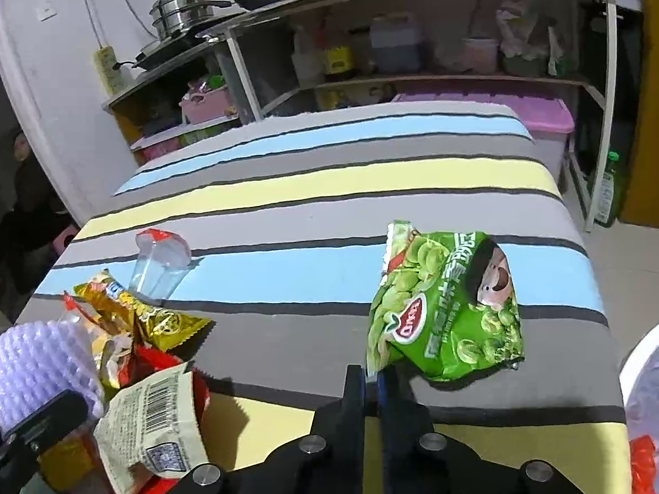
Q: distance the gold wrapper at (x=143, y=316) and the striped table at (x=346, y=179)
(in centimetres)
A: 18.2 cm
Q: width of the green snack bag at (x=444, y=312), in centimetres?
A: 6.0 cm
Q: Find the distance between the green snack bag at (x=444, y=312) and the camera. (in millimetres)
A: 122 mm
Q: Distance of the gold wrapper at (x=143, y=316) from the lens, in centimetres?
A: 16.6 cm
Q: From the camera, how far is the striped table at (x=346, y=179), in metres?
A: 0.263 m
